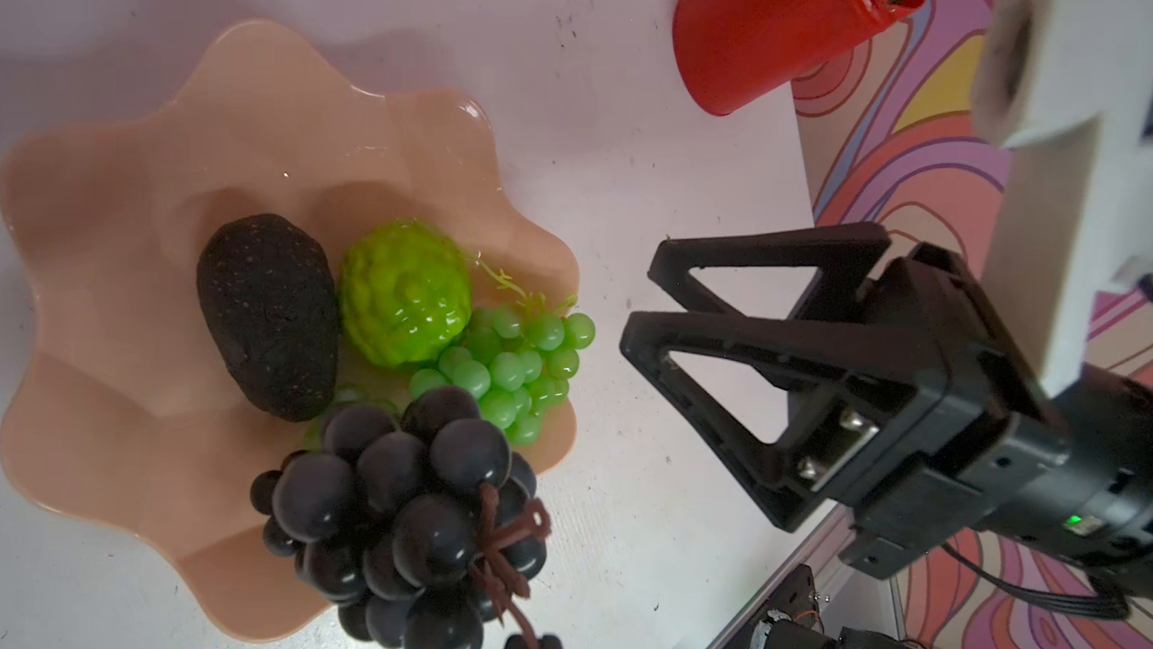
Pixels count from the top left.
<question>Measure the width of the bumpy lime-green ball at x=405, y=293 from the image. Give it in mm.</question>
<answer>Looks like 63 mm.</answer>
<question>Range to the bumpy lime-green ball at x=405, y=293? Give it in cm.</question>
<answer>About 21.9 cm.</answer>
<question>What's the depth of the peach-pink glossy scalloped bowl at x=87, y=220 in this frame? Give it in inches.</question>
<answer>It's roughly 7.0 in from the lens.</answer>
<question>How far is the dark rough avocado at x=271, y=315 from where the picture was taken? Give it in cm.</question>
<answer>It's roughly 20.3 cm from the lens.</answer>
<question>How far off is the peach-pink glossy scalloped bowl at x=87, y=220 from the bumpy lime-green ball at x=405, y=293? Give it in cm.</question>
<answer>I'd say 11.7 cm.</answer>
